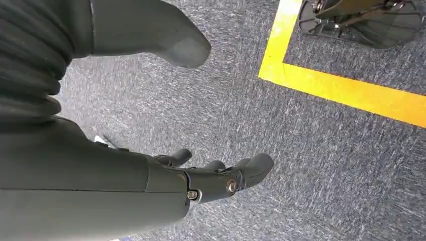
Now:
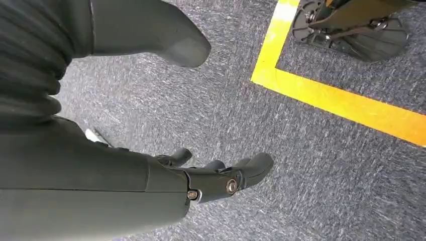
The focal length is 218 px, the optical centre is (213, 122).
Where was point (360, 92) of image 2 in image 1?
[375, 81]
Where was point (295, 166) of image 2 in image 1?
[309, 162]
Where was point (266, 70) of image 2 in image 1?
[273, 65]
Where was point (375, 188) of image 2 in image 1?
[396, 181]
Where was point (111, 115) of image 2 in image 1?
[119, 121]
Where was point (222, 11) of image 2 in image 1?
[225, 9]
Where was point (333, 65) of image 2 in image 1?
[343, 55]
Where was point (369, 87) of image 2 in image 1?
[384, 75]
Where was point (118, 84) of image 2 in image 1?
[124, 89]
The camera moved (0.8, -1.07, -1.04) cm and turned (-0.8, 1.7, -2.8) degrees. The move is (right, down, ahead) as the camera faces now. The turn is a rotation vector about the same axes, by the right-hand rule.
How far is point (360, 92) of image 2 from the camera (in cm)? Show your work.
Match in image 1: (375, 81)
Lens distortion: small
Corrected for the turn = (375, 81) rotated by (0.8, -1.7, 2.8) degrees = (367, 86)
Parallax in x = 367 − 360 = 7 px, too small to triangulate
Depth ≈ 49.3 cm
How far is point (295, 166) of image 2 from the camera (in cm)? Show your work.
Match in image 1: (309, 162)
Lens distortion: small
Corrected for the turn = (309, 162) rotated by (0.8, -1.7, 2.8) degrees = (299, 163)
Parallax in x = 299 − 295 = 4 px, too small to triangulate
Depth ≈ 59.0 cm
